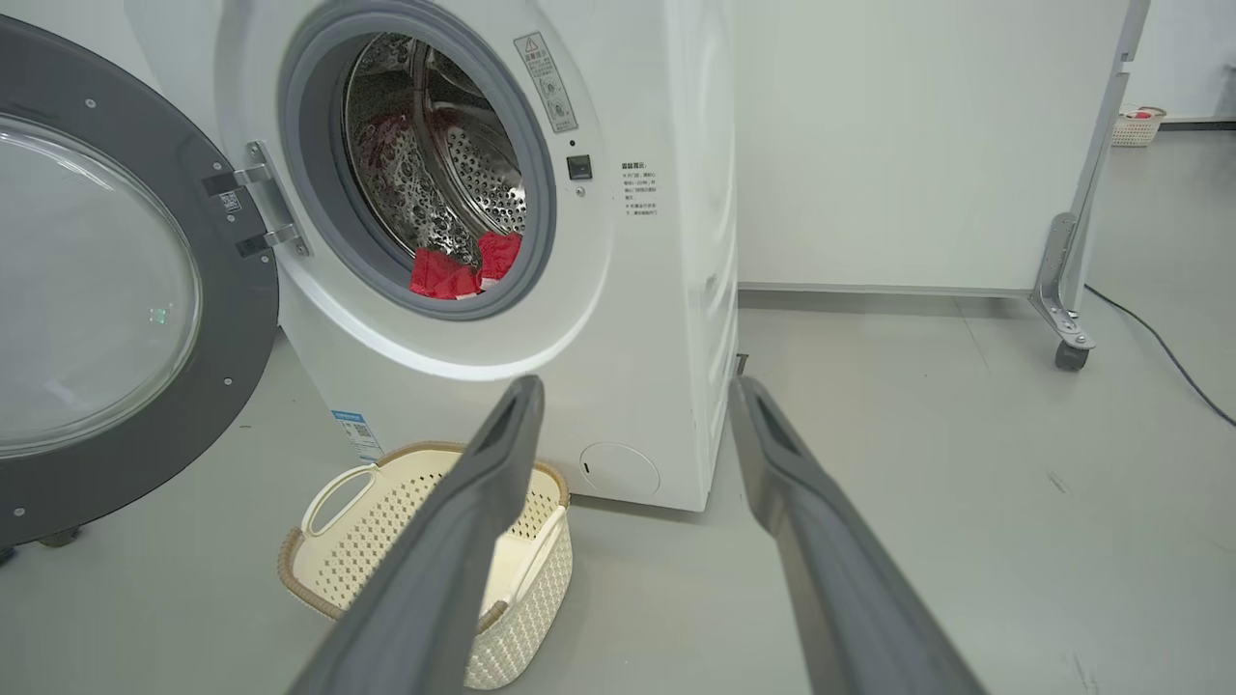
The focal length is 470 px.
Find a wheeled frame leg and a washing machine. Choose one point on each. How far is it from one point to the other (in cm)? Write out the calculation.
Wheeled frame leg: pixel (1075, 348), depth ≈ 75.5 cm
Washing machine: pixel (264, 148), depth ≈ 51.2 cm
Difference across the image ≈ 117.3 cm
Depth difference = 75.5 − 51.2 = 24.3 cm
Total distance = √(difference across the image² + depth difference²) = √(117.3² + 24.3²) = 119.8 cm
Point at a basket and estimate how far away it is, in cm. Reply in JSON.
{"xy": [332, 553], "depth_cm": 54.3}
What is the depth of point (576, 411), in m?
0.575
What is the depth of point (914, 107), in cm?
77.6
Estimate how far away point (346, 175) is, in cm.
58.1
